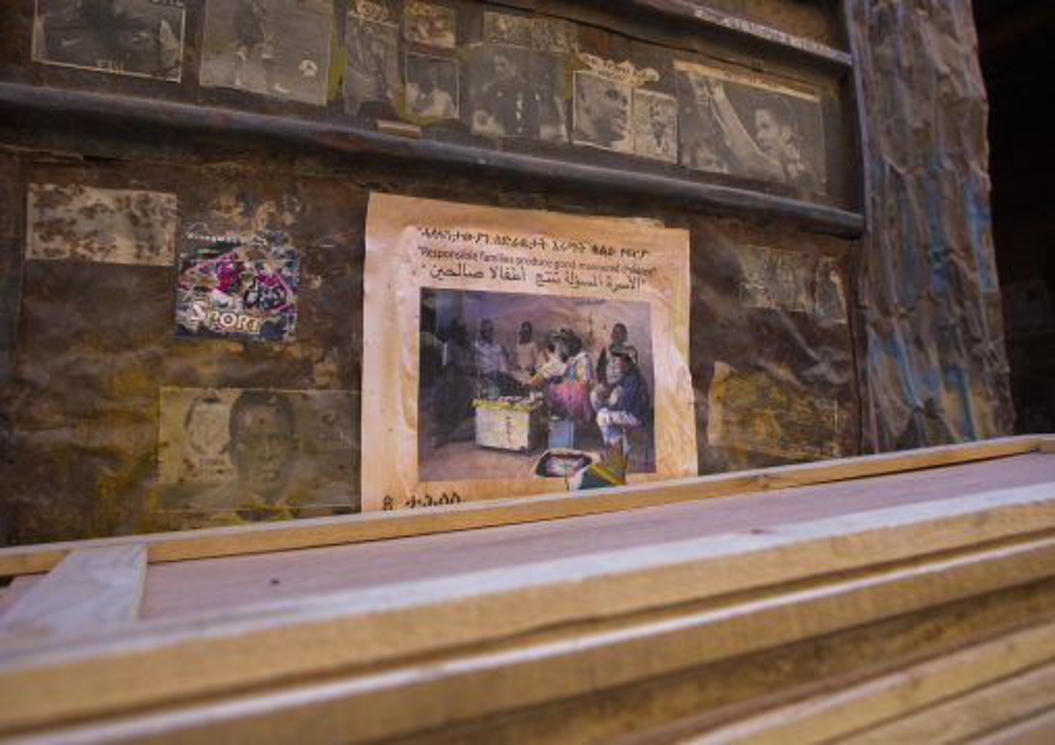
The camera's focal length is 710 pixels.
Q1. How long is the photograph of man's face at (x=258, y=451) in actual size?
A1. 24.0 centimeters

